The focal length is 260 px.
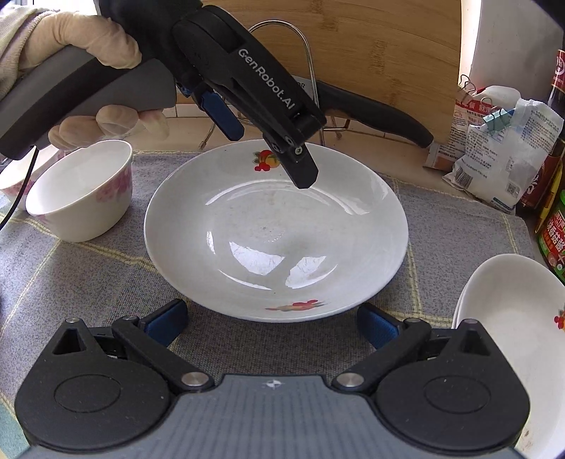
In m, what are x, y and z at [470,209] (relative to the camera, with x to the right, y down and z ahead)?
(0.214, -0.036, 0.226)

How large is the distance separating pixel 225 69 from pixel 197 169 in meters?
0.125

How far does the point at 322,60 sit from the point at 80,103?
0.223 meters

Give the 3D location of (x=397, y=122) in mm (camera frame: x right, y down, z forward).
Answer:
(119, -115, 214)

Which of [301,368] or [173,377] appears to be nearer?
[173,377]

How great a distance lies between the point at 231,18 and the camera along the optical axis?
8.0 centimetres

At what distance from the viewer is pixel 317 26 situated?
199mm

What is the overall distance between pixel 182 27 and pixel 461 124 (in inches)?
12.58

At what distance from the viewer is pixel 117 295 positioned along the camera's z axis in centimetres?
15.3

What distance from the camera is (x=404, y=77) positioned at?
0.207 meters

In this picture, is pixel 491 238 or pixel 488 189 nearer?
pixel 491 238

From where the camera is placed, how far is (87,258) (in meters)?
0.174

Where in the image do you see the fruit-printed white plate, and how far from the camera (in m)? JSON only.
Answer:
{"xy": [275, 233], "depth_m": 0.194}

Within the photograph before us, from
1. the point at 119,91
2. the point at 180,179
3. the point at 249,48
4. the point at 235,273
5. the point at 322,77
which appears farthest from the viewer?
the point at 322,77

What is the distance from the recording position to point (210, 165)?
0.216 m

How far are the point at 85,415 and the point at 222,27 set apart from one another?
0.445 feet

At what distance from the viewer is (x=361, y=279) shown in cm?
15.0

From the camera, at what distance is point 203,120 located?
1.178 ft
